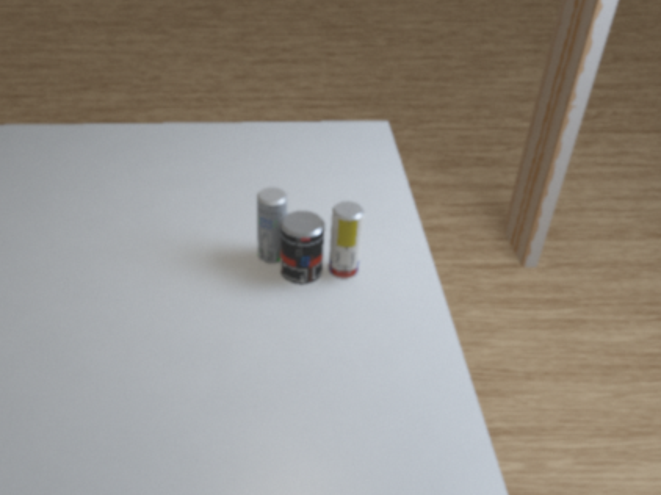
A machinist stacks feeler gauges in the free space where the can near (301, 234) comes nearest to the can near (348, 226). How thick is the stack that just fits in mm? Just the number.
11
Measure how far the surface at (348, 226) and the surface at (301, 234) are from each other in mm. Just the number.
78
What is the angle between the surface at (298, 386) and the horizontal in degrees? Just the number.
0
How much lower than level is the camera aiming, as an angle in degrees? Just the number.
38
